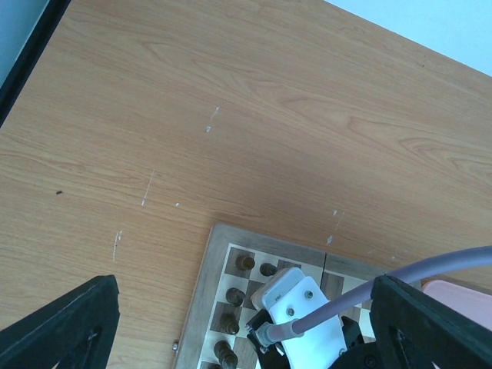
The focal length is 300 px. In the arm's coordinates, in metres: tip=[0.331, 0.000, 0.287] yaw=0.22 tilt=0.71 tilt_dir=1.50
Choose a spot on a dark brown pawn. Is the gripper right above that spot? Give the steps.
Dark brown pawn: pixel (234, 296)
Spot straight below the gripper: (189, 269)
Error right in the picture ≈ 0.044 m
Error up in the picture ≈ -0.025 m
Picture right, in the arm's axes = (cos(yaw), sin(yaw)) = (cos(0.22), sin(0.22)) = (0.976, 0.218)
Picture up, in the arm's axes = (-sin(yaw), cos(yaw)) = (-0.218, 0.976)
Move = error right * picture right + error up * picture up = 0.044 * (0.976, 0.218) + (-0.025) * (-0.218, 0.976) = (0.048, -0.015) m
New position = tip + move = (0.331, 0.000) + (0.048, -0.015) = (0.379, -0.015) m
Distance to move = sqrt(0.048^2 + (-0.015)^2) = 0.050 m
Lined up (within 0.02 m)? 0.050 >= 0.02, so no
